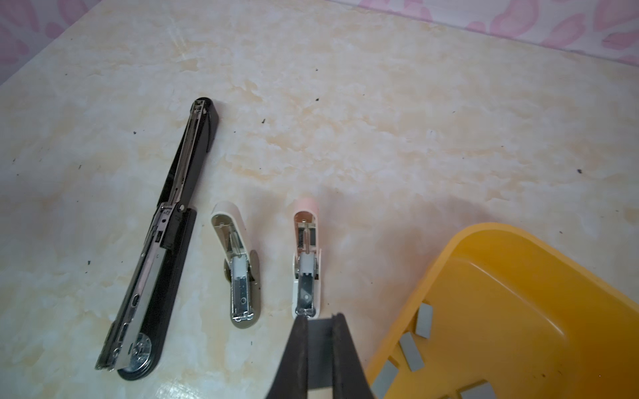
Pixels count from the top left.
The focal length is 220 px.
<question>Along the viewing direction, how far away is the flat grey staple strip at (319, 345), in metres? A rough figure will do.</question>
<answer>0.08 metres.</answer>
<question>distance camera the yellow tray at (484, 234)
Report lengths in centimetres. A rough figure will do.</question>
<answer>19 centimetres.</answer>
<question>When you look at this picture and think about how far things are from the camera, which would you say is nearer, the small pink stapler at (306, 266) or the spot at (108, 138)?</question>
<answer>The small pink stapler at (306, 266).</answer>
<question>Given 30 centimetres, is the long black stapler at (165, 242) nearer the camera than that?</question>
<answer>Yes.</answer>
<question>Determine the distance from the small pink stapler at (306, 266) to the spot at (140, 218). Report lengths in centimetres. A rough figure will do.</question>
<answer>21 centimetres.</answer>
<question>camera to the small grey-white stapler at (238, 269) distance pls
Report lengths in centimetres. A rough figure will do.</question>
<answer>21 centimetres.</answer>
